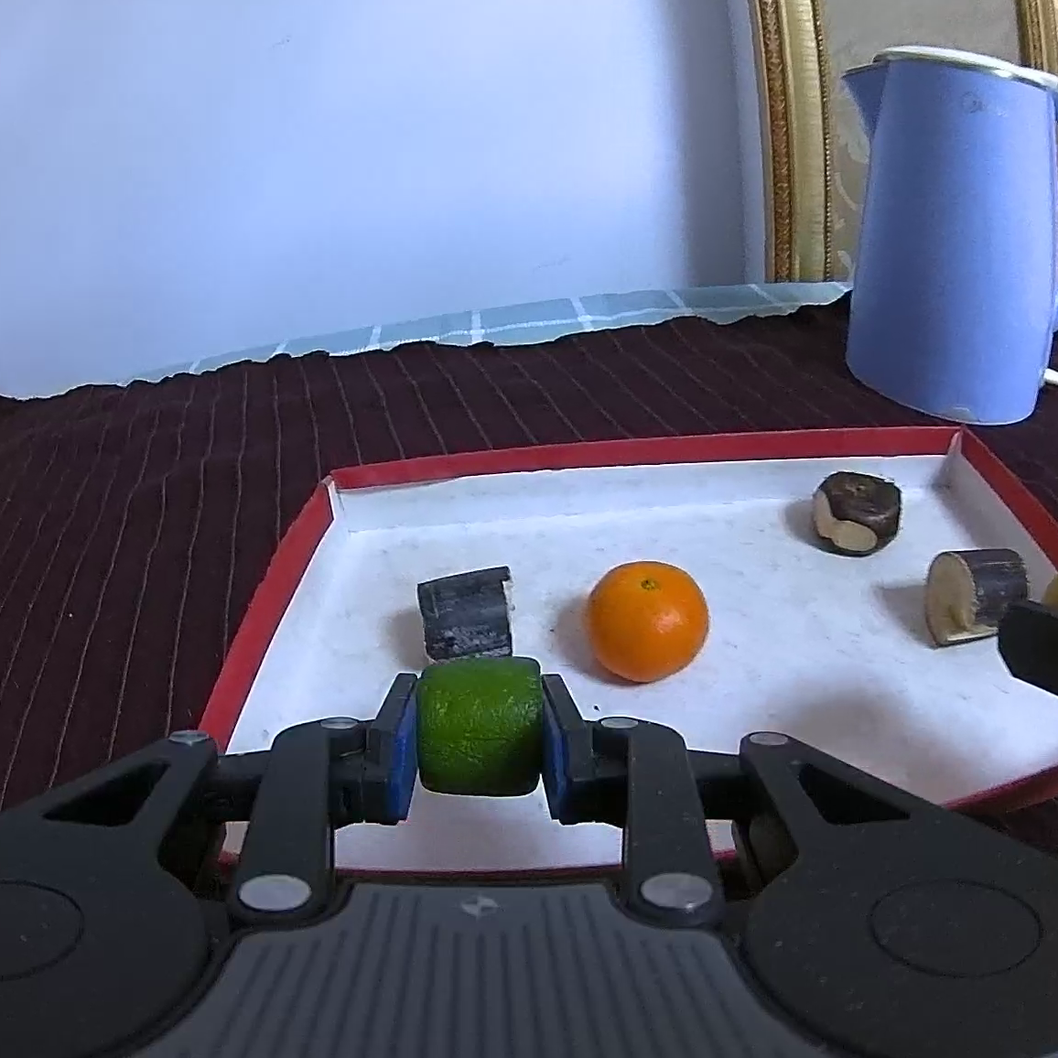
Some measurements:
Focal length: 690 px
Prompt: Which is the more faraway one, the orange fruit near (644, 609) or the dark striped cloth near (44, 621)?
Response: dark striped cloth

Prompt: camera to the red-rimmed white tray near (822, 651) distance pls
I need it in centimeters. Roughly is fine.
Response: 23

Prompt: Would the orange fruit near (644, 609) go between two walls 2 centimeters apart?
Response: no

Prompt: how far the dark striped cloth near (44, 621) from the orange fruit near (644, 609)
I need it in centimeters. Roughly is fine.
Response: 29

